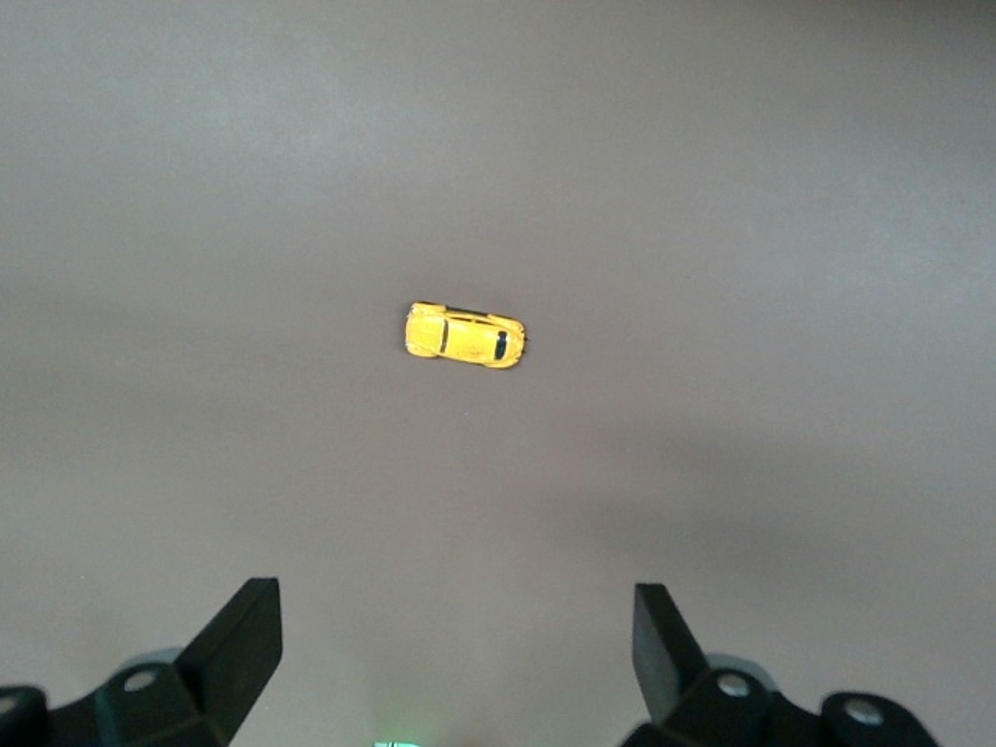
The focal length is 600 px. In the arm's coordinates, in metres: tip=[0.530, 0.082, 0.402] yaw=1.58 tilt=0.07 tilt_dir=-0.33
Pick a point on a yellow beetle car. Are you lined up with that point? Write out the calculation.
Yellow beetle car: at (441, 330)
Where the gripper would land: (495, 364)
Error right in the image: about -0.048 m
Error up in the image: about 0.031 m
Image right, in the arm's axes = (cos(yaw), sin(yaw)) = (cos(1.58), sin(1.58)) = (-0.009, 1.000)
Image up, in the arm's axes = (-sin(yaw), cos(yaw)) = (-1.000, -0.009)
Move = error right * image right + error up * image up = -0.048 * (-0.009, 1.000) + 0.031 * (-1.000, -0.009) = (-0.031, -0.048) m
Target = tip + move = (0.530, 0.082) + (-0.031, -0.048) = (0.499, 0.034) m
Distance to move = sqrt((-0.031)^2 + (-0.048)^2) = 0.057 m
Lined up (within 0.02 m)? 0.057 >= 0.02, so no
